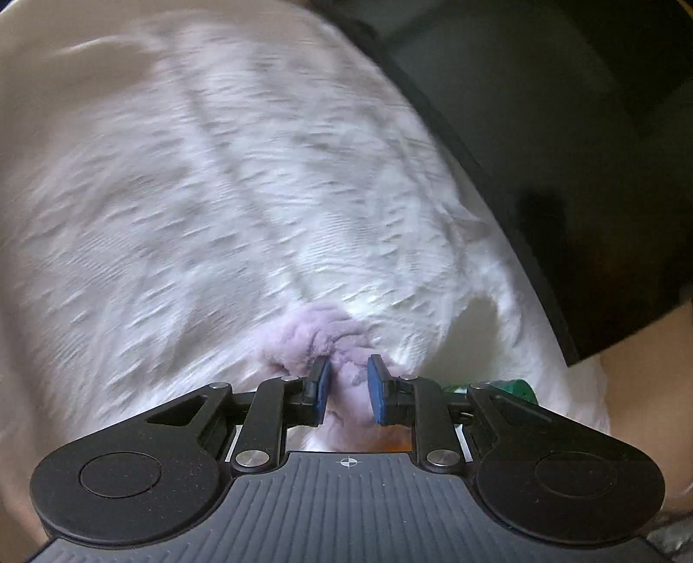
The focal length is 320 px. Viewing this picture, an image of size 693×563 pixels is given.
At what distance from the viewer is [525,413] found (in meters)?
0.075

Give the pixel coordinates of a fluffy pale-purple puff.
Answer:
[316,338]

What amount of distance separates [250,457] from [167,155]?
0.665 ft

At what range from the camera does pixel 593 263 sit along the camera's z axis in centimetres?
26.8

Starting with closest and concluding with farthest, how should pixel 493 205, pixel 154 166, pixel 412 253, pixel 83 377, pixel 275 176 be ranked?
1. pixel 83 377
2. pixel 154 166
3. pixel 275 176
4. pixel 412 253
5. pixel 493 205

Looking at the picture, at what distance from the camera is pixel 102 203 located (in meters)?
0.142

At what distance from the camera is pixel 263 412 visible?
7.8 cm

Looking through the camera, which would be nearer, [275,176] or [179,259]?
[179,259]

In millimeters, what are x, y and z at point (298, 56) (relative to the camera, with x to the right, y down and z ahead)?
(-53, -236, 268)

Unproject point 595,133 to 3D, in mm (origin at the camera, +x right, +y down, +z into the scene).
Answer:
(245, -155, 228)

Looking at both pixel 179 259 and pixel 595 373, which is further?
pixel 595 373

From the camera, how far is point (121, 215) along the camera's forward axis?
14.9 centimetres

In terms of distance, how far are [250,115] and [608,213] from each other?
34.6cm

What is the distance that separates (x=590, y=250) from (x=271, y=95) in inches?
13.37

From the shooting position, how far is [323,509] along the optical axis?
4.7 centimetres

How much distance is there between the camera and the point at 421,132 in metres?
0.341

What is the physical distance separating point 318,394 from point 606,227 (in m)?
0.324

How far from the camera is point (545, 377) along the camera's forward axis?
373 mm
